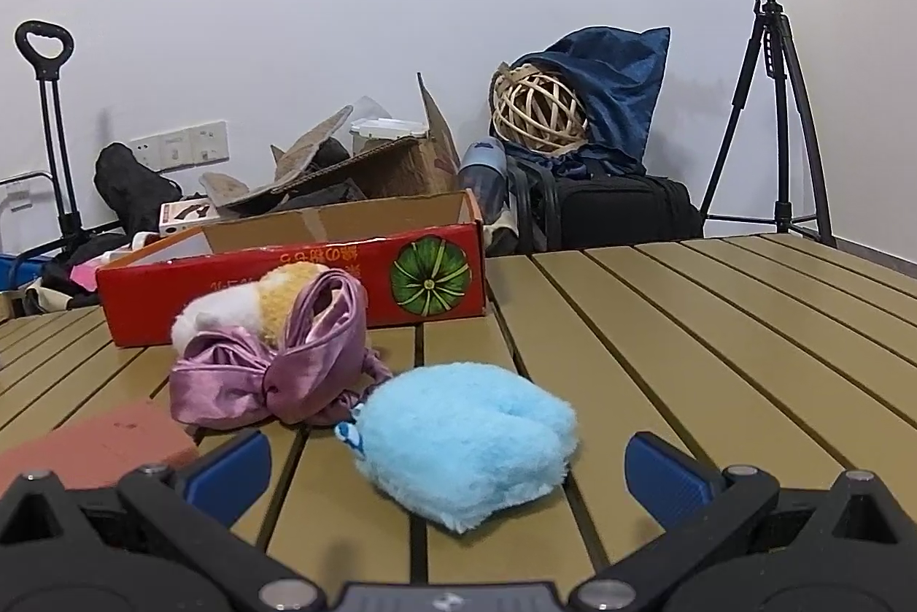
If this photo were mirrored top-to-bottom, would the fluffy blue plush appear on the left or right of the pink sponge?
right
An arm moving in from the image's left side grabs the first object it reaches horizontally. Which is it, the fluffy blue plush or the pink sponge?
the pink sponge
Does the left side of the frame lie nearer to the shiny pink cloth at (231, 381) than the right side does?
yes
